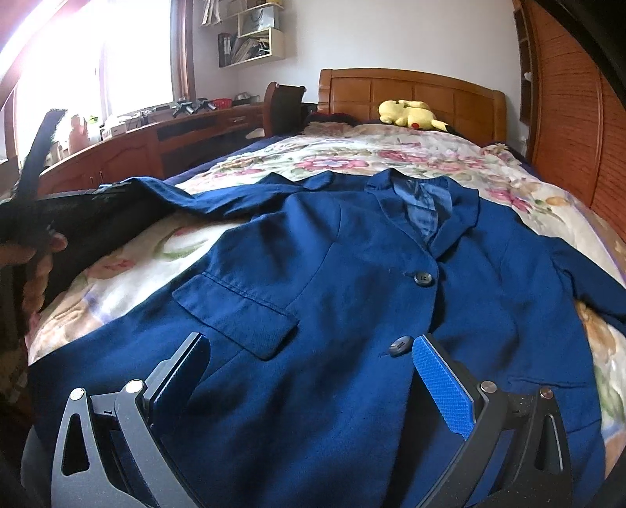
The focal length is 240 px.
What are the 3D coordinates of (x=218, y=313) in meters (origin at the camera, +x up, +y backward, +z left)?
(-0.038, -0.170, 0.070)

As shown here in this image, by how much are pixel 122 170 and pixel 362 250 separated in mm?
1171

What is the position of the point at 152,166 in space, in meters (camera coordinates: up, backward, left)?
(0.486, -0.959, 0.807)

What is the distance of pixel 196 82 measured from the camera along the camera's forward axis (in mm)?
1288

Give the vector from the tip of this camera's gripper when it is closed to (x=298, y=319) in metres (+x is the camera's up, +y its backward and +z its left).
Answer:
(-0.004, -0.037, 0.010)

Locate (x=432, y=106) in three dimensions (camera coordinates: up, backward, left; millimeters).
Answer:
(1085, -1270, -840)

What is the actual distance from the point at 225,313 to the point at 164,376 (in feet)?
0.338

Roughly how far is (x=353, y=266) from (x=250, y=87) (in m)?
2.210

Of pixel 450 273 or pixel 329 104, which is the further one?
pixel 329 104

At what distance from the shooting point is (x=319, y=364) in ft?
0.445

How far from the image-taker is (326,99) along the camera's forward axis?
1.510 metres

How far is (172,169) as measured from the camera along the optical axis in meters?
1.123

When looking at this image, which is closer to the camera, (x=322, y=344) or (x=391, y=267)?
(x=322, y=344)

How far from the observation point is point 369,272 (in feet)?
0.690

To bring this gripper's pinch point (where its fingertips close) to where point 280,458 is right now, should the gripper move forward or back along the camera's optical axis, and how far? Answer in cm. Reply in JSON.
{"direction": "back", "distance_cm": 4.1}

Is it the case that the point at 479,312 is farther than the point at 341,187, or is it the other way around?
the point at 341,187

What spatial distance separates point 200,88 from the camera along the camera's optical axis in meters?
1.349

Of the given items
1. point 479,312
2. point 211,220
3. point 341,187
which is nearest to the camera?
point 479,312

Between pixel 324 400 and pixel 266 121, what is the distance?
1286mm

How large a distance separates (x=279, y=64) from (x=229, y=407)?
2218 mm

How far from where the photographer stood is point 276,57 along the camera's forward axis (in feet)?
4.519

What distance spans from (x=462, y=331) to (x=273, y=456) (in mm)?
151

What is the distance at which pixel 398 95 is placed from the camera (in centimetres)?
132.3

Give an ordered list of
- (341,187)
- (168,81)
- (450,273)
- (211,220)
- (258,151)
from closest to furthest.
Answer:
(450,273), (211,220), (341,187), (258,151), (168,81)

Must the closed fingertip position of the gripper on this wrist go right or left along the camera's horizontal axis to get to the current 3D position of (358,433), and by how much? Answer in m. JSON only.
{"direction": "right", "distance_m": 0.022}

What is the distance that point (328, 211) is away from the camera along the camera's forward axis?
30.2cm

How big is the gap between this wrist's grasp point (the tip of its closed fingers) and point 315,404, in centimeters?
4.3
